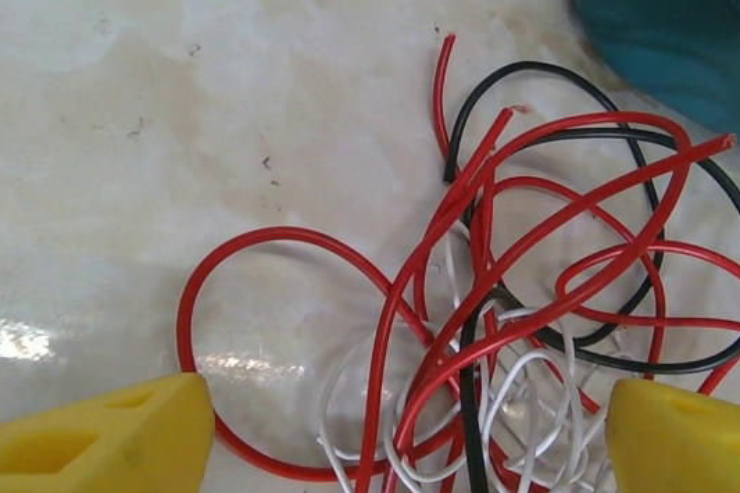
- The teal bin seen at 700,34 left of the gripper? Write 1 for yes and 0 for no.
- 0
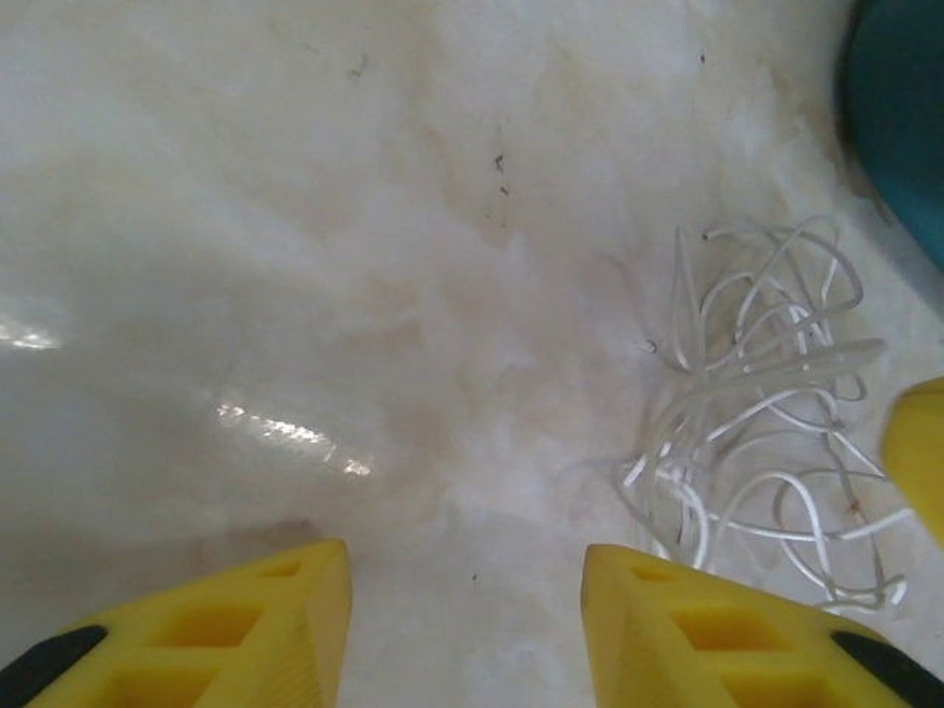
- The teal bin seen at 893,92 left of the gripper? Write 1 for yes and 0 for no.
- 0
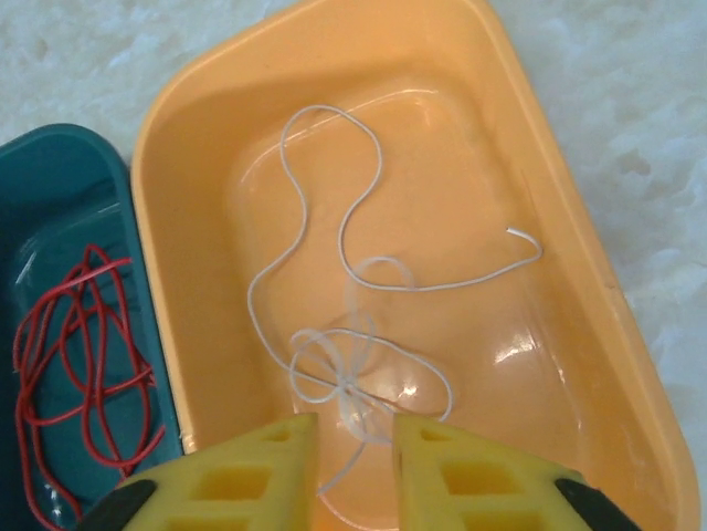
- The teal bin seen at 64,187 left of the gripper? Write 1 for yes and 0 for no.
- 1
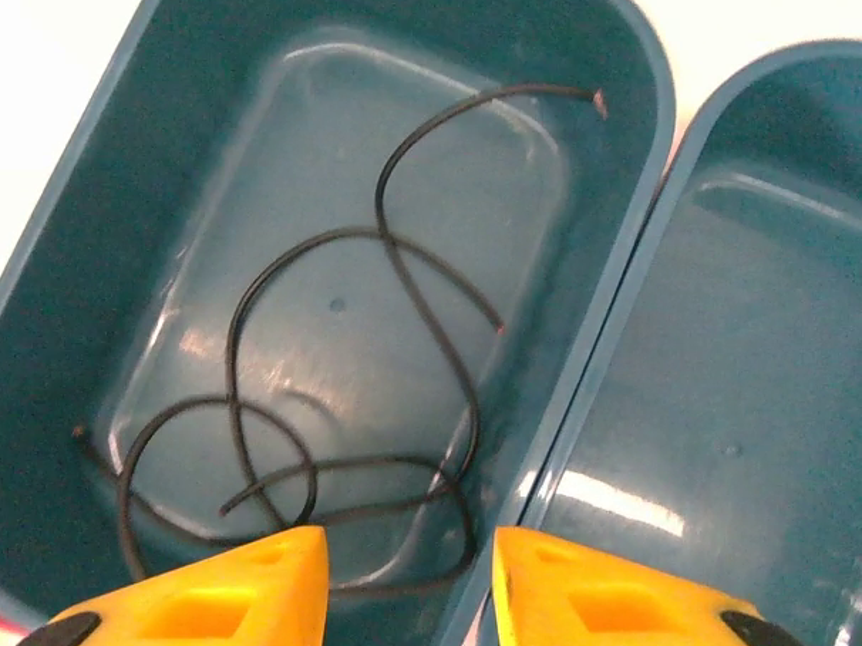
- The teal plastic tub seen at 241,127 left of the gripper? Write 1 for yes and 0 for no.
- 1
